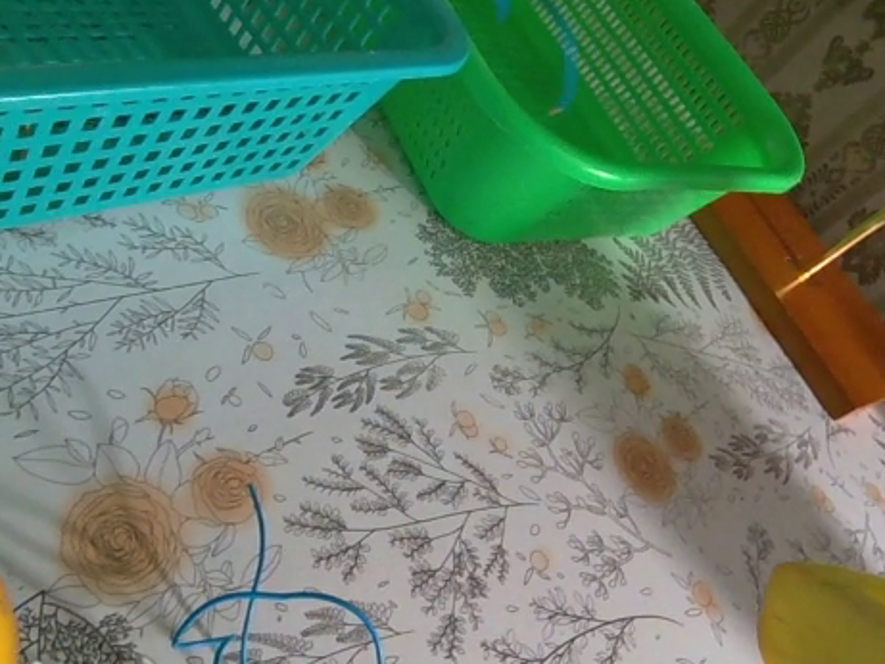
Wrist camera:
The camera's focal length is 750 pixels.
- Please report the up or down distance, in the wrist camera image, between the gripper's pointing line and the teal basket at [196, 27]. No need to be exact.
- Up by 46 mm
- if the hand moves 200 mm straight ahead, does it still fall short of the teal basket at [196, 27]
- Yes
- quick check: the teal basket at [196, 27] left or right of the tool tip
- Left
